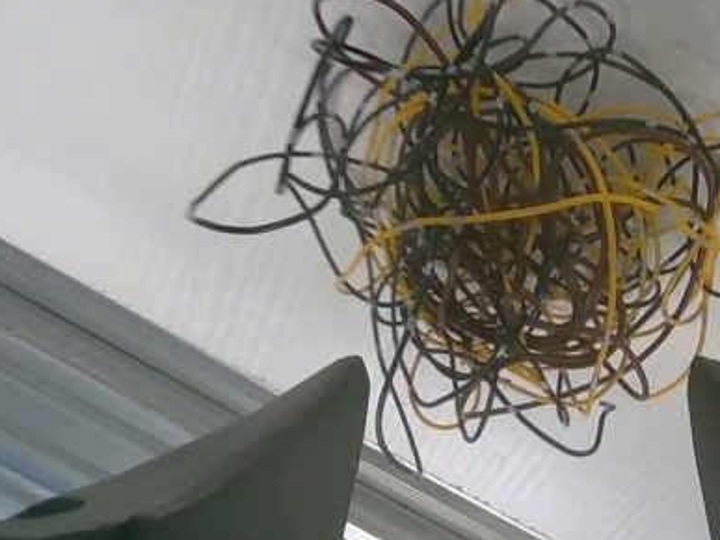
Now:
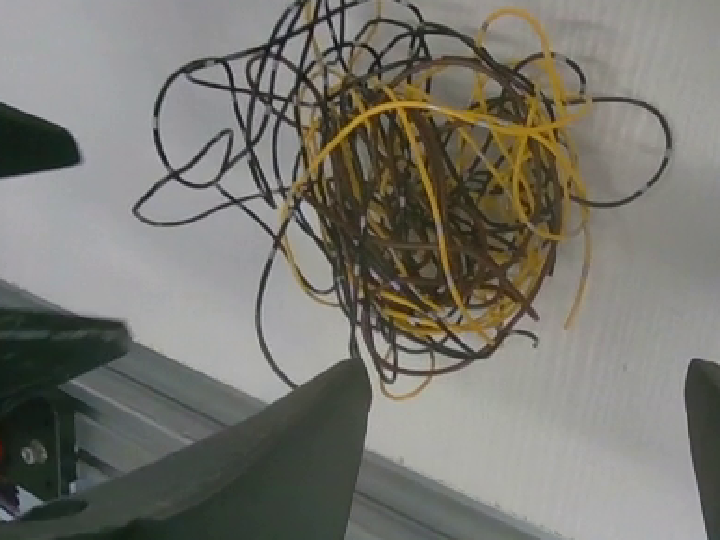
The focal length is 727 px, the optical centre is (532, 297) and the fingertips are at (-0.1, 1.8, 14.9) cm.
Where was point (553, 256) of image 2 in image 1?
[663, 337]
